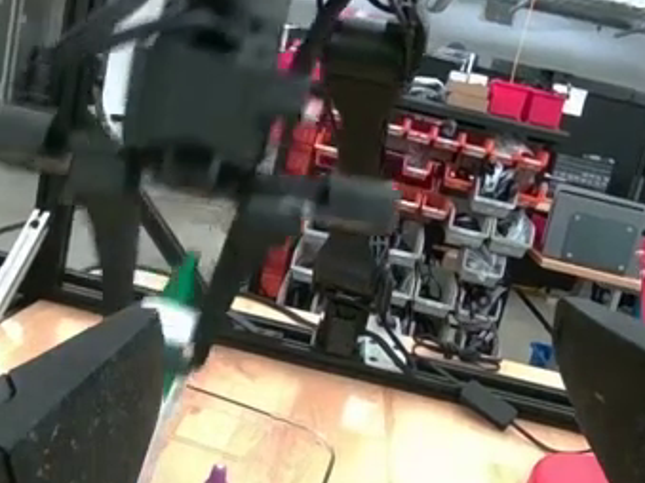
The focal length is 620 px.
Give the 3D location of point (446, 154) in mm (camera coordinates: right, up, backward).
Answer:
(441, 312, -2196)

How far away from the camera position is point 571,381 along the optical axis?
0.330 ft

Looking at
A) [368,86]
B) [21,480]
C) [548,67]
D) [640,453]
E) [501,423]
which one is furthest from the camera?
[548,67]

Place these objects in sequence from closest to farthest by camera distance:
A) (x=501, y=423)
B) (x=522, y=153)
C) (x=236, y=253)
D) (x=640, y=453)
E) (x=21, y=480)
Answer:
(x=21, y=480) < (x=640, y=453) < (x=236, y=253) < (x=501, y=423) < (x=522, y=153)

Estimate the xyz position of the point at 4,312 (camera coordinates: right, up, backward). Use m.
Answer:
(-0.351, -0.079, -0.664)

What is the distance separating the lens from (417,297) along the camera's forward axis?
7.410 ft

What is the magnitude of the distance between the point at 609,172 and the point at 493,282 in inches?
73.88

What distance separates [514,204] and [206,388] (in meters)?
1.739

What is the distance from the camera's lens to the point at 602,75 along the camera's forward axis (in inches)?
178.69

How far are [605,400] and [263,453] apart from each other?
0.464 m

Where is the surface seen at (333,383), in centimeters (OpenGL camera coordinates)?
(1.2, -15.4, -67.6)

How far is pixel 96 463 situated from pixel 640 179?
4.127 metres

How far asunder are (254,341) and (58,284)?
0.248 meters

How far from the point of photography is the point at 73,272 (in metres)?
0.768

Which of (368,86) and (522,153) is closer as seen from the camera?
(368,86)

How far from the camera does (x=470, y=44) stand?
466.4 centimetres

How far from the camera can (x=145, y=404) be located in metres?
0.092

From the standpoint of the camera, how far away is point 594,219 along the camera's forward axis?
2.117 meters

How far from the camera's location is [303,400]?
0.622 metres

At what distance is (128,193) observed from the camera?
245mm

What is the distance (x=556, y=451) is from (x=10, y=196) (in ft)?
12.184

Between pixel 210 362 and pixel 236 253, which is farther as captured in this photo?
pixel 210 362

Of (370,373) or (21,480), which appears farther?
(370,373)
